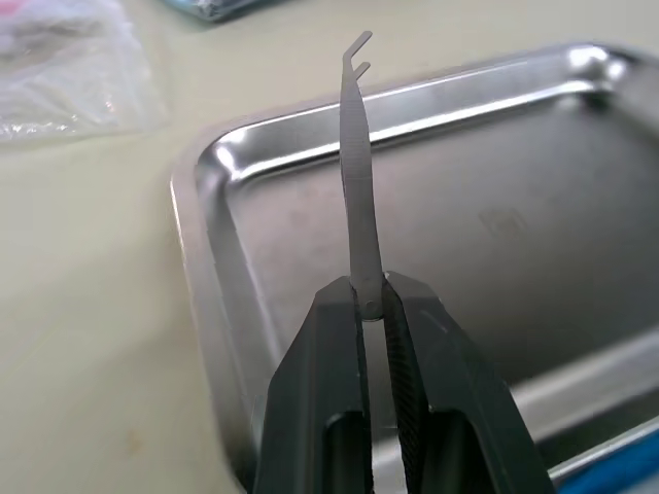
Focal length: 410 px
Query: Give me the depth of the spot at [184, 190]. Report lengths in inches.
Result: 8
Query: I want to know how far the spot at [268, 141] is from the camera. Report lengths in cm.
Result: 24
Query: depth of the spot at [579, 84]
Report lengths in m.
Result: 0.28
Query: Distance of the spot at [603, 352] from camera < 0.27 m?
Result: Yep
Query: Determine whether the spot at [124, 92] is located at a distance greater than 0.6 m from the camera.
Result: Nope
